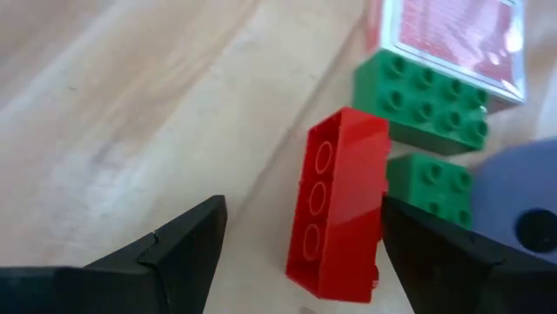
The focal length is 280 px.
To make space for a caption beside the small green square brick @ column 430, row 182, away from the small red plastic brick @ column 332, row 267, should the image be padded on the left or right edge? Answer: right
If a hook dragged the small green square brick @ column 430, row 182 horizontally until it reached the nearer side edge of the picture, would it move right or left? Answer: right
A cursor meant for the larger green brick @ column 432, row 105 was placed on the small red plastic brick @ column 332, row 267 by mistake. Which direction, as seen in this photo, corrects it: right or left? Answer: right
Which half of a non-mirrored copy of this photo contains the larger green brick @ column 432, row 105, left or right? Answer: right
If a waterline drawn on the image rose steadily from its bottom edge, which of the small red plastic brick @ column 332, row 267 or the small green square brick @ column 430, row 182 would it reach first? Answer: the small red plastic brick
